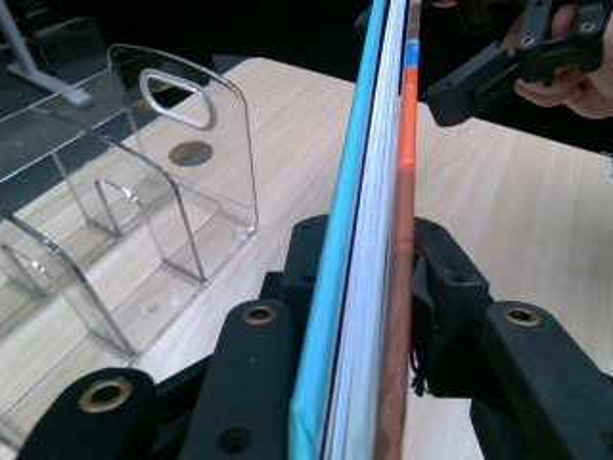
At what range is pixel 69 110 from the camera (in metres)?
0.345

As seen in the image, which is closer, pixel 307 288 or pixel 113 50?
pixel 307 288

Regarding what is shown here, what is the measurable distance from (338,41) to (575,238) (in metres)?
1.106

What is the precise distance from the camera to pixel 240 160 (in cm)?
36.5

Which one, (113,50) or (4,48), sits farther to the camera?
(4,48)

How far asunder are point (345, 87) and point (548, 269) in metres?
0.373

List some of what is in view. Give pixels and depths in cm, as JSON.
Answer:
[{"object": "file rack", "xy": [104, 219], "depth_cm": 40.6}]

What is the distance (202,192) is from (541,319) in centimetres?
39.3

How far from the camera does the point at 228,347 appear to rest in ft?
0.216

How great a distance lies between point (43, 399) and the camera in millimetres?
292

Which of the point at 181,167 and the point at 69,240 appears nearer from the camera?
the point at 69,240

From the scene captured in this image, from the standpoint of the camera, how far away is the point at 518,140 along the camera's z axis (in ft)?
1.691

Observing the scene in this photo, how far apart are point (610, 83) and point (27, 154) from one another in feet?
1.323

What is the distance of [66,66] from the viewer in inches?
77.70

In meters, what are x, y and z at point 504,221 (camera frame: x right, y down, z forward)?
(0.204, -0.009, 0.416)

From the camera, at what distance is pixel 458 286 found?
0.247 ft

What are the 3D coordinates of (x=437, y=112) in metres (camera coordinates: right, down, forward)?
(0.063, -0.056, 0.195)

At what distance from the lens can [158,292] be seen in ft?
1.155
